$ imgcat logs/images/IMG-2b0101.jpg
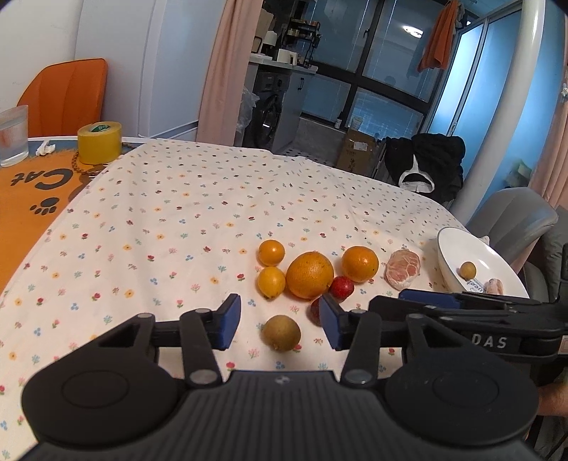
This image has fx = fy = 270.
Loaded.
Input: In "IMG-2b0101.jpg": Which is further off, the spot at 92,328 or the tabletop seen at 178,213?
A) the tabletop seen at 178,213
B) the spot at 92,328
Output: A
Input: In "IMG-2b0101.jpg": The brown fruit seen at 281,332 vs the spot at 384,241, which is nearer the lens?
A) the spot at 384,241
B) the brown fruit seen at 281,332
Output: B
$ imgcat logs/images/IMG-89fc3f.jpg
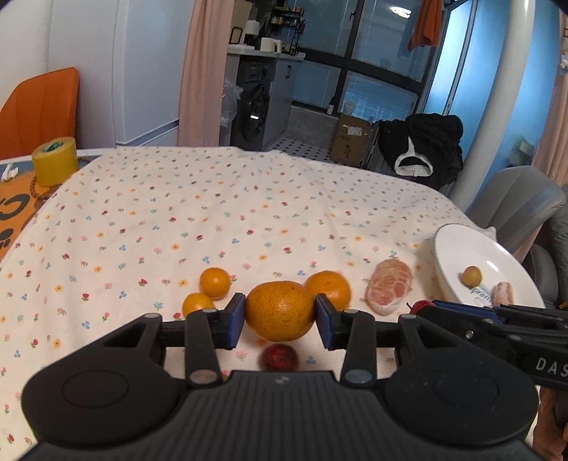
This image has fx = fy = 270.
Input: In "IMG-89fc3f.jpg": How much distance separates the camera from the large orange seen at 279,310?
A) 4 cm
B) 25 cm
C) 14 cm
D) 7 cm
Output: C
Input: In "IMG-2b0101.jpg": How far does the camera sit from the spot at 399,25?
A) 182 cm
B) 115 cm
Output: A
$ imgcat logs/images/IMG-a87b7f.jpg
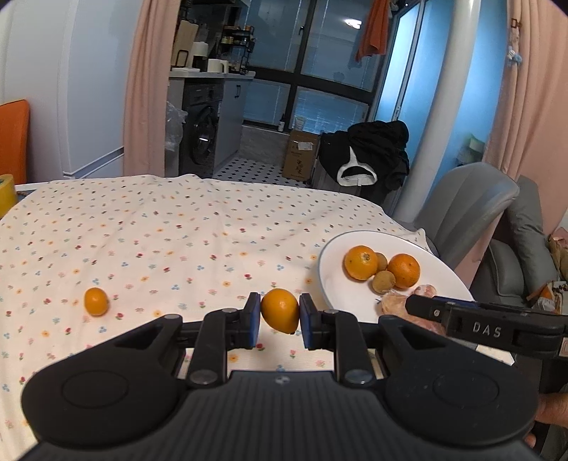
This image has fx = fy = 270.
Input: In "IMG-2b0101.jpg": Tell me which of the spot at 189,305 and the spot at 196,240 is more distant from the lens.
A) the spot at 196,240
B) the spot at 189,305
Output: A
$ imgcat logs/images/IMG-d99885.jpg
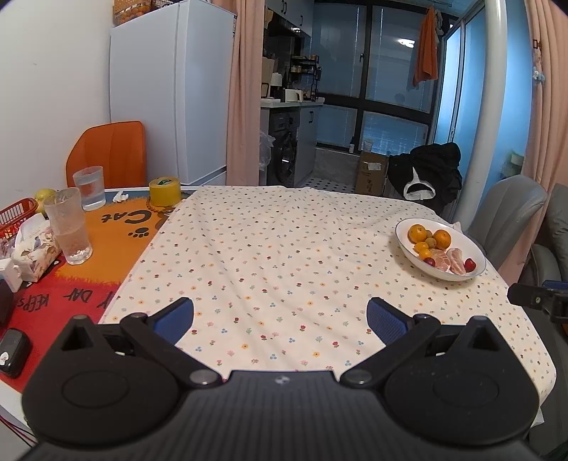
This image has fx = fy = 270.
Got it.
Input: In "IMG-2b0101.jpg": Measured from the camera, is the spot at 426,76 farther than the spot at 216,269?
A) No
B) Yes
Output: B
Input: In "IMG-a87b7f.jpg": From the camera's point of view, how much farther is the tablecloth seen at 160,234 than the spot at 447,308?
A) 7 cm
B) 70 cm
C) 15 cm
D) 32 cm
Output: C
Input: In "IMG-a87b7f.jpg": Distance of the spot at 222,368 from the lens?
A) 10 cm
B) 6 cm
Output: B
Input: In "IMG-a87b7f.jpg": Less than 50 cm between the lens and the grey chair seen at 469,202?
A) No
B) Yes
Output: A
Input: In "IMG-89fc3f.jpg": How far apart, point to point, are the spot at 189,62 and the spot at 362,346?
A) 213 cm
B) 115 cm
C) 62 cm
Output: B
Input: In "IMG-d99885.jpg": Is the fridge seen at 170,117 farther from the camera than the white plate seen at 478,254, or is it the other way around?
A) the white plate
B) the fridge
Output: B
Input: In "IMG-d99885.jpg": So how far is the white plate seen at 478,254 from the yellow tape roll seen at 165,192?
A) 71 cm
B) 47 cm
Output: A
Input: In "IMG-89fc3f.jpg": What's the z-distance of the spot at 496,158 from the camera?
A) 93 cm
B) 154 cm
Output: A
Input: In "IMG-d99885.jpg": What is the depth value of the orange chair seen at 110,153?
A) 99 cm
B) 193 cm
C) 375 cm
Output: A
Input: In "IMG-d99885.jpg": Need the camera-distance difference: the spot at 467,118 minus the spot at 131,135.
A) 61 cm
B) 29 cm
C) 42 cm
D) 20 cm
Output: C
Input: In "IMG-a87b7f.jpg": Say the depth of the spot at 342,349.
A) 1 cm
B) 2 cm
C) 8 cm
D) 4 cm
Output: C
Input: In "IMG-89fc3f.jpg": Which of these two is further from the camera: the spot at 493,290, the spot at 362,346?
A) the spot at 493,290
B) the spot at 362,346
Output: A
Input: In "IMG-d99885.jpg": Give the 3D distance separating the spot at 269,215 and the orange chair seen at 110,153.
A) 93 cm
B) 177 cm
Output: A
